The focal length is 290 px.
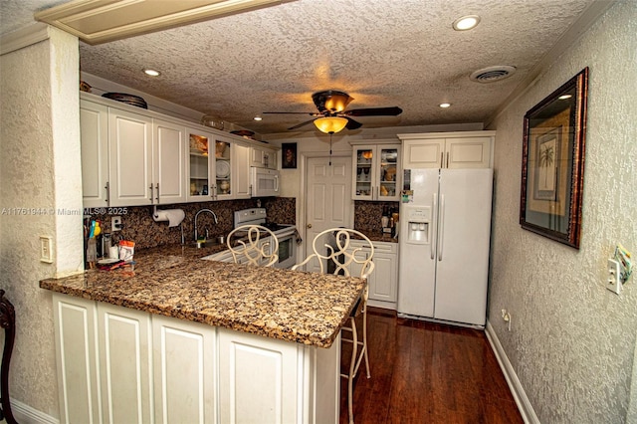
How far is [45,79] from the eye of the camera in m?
1.57

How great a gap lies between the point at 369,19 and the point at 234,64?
3.37 feet

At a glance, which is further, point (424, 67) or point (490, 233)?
point (490, 233)

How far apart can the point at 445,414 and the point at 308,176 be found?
3.47 meters

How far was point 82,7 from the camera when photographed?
4.66 ft

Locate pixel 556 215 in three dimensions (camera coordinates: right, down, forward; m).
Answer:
(1.34, 0.02, 1.62)

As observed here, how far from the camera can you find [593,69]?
1.34m

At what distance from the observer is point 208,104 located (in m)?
3.03

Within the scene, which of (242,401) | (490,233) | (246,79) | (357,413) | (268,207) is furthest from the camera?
(268,207)

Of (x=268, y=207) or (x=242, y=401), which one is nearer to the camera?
(x=242, y=401)

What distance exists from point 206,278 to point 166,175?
1.39m

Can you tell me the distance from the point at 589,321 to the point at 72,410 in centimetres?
268

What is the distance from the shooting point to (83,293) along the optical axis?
1456 millimetres

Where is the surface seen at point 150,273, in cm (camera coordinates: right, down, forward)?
(-103, 38, 178)

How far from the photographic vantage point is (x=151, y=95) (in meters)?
2.76

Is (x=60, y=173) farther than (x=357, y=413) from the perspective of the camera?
No

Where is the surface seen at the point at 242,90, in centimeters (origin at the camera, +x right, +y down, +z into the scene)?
(-68, -108, 257)

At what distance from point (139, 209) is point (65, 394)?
1519 mm

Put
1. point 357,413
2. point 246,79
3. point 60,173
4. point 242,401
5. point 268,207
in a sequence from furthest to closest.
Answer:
point 268,207 → point 246,79 → point 357,413 → point 60,173 → point 242,401

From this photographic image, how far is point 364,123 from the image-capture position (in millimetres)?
3840

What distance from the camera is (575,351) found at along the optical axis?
4.57 ft

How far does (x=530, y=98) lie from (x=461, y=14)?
1135 mm

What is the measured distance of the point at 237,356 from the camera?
1214 mm
